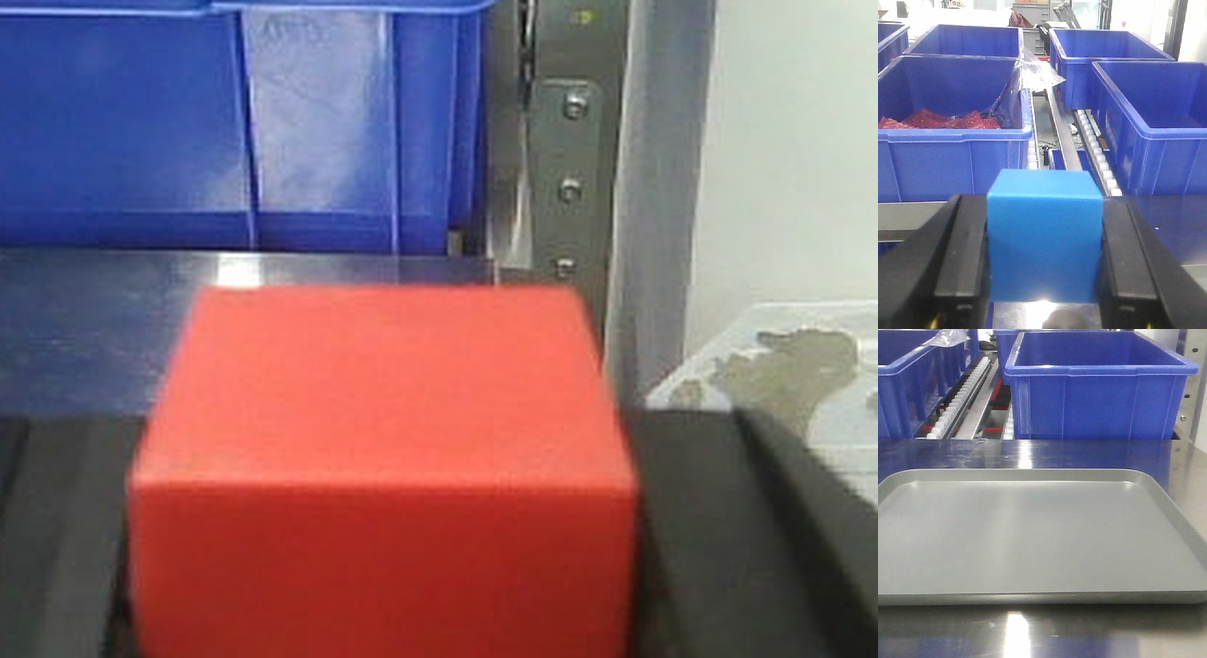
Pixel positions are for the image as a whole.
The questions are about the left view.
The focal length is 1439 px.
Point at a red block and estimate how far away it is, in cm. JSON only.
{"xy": [385, 534], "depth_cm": 8.7}
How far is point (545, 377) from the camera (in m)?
0.098
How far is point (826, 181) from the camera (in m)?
0.850
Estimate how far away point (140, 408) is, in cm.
54.3
